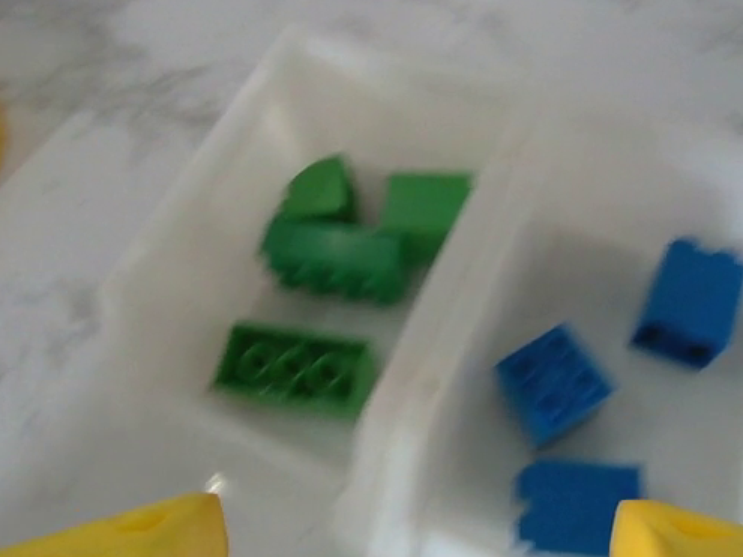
Trimming one side off the image so that the blue lego at (x=571, y=497) stays in, which side goes, the right or left?
Answer:
left
Rotate this image 180 degrees: would the green brick at (x=320, y=191) then appear higher than the green lego at (x=297, y=370)?
Answer:
no
From the camera, which is not to the left of the other, the green brick at (x=320, y=191) or the blue lego at (x=571, y=497)?
Answer:
the blue lego
To approach the small blue plastic brick at (x=551, y=379) from the side facing the green lego at (x=297, y=370), do I come in from the left or right, in the camera view?
Answer:
left
If a robot asked for the item further left, in the camera's view, chose wrongly, which did it take, the small blue plastic brick at (x=551, y=379) or the green lego at (x=297, y=370)?
Answer:
the small blue plastic brick
